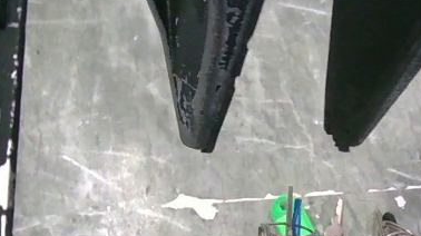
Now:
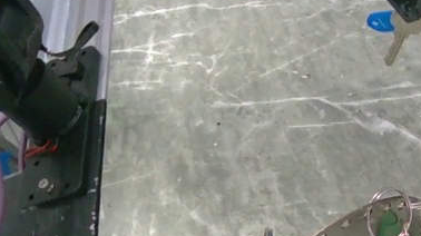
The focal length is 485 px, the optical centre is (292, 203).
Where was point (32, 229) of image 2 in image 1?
out of view
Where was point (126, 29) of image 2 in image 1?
out of view
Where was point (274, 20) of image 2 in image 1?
out of view
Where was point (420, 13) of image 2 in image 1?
out of view
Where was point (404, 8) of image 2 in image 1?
out of view
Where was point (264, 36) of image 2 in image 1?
out of view
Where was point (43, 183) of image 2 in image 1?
out of view
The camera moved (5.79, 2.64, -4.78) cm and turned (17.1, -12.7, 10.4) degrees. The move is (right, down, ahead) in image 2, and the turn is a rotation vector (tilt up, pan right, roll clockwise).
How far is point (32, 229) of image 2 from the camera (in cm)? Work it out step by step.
Same point in image 1: out of view, so can't triangulate
Depth by eye ≈ 44.2 cm
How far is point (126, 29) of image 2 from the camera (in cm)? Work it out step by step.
Same point in image 1: out of view, so can't triangulate
Depth by eye ≈ 55.7 cm
